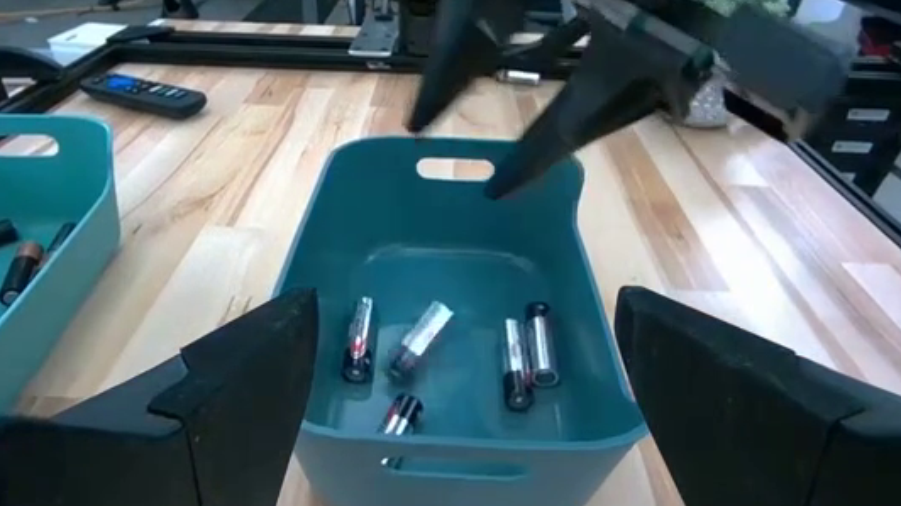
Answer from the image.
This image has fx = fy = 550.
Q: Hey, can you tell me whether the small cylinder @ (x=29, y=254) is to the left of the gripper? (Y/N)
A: Y.
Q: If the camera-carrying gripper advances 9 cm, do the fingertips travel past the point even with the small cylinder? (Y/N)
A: N.
